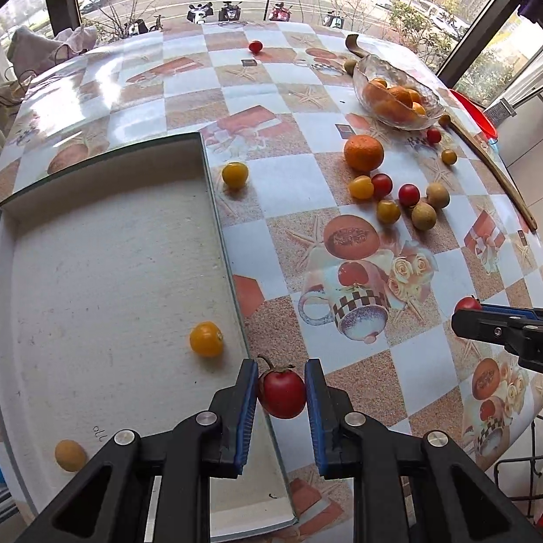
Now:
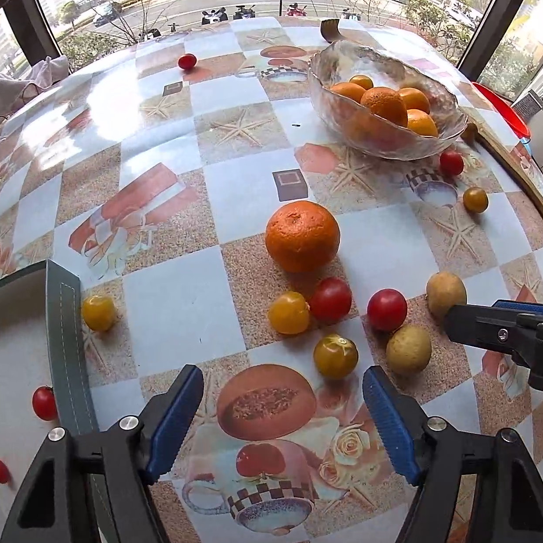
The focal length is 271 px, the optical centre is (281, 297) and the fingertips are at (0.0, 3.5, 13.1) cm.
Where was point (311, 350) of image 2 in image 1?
[374, 209]
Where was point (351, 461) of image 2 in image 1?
[405, 280]
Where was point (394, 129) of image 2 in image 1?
[407, 110]
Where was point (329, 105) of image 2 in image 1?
[369, 92]
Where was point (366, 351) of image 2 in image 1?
[401, 215]
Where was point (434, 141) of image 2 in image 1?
[426, 119]
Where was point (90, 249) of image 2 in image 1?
[211, 144]
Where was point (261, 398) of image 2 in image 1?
[349, 233]
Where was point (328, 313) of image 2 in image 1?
[380, 191]
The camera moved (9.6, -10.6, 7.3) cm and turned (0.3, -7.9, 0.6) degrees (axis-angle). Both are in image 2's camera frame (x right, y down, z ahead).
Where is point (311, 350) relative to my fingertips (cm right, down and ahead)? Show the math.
Match in image 1: (374, 209)
Lens distortion: small
With the camera's turn undone = (374, 209) rotated by (-0.3, 7.9, -0.6) degrees = (417, 204)
Shift in y = 204 − 350 = -146 px
Pixels from centre = 204 − 297 = -93 px
Depth = (focal length × move down − pixels from centre × move ahead) ÷ shift = (271 × (-10.6) − (-93) × 7.3) ÷ (-146) = (-2872.6 − (-678.9)) ÷ (-146) = -2193.7 ÷ (-146) = 15.0 cm
Right of the camera = (x − centre x) × depth ÷ focal length = (311 − 281) × 15.0 ÷ 271 = 1.7 cm
Down from the camera = (y − centre y) × depth ÷ focal length = (350 − 297) × 15.0 ÷ 271 = 2.9 cm
From the fingertips = (right, down, depth) − fingertips = (1.7, 2.9, 15.0) − (0.0, 3.5, 13.1) = (1.7, -0.6, 1.9) cm
Between the fingers? no
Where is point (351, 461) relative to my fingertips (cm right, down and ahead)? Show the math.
Match in image 1: (405, 280)
Lens distortion: too large to triangulate
Depth by eye ≈ 12.8 cm
Right of the camera ≈ 3.9 cm
Down from the camera ≈ 9.2 cm
From the fingertips = (right, down, depth) − fingertips = (3.9, 9.2, 12.8) − (0.0, 3.5, 13.1) = (3.9, 5.7, -0.3) cm
Between the fingers? no
